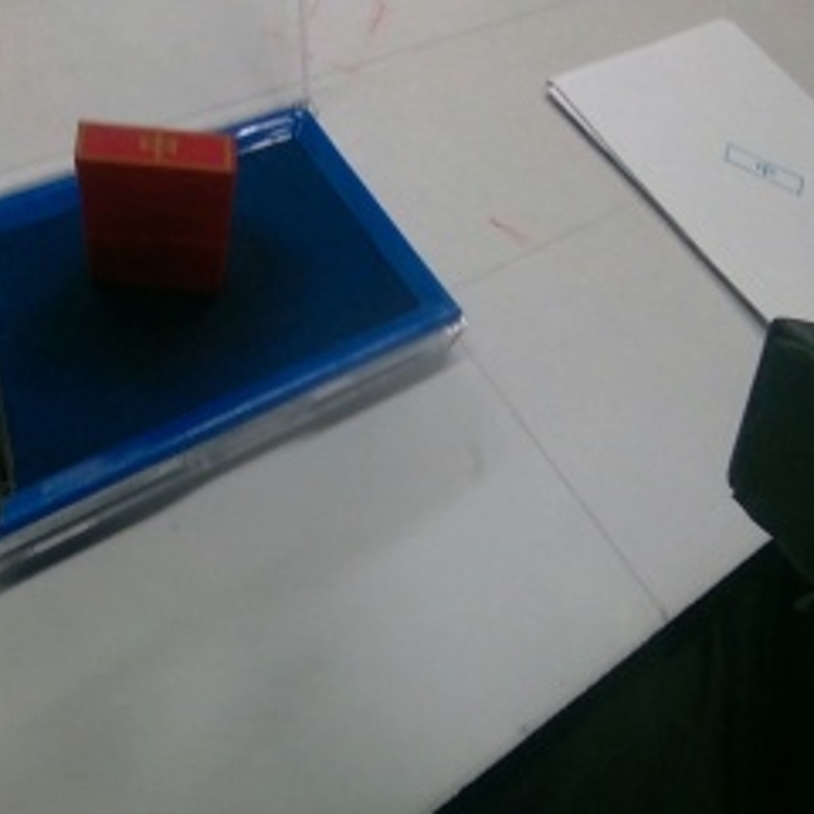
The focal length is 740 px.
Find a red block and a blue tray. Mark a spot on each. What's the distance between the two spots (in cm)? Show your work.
Red block: pixel (157, 174), depth ≈ 15.4 cm
Blue tray: pixel (140, 371), depth ≈ 17.5 cm
Offset across the image ≈ 4.1 cm
Depth offset = 17.5 - 15.4 = 2.1 cm
Total distance = sqrt(offset across the image^2 + depth offset^2) = sqrt(4.1^2 + 2.1^2) = 4.6 cm
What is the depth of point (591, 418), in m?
0.209
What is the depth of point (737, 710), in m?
0.179
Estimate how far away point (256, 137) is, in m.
0.211
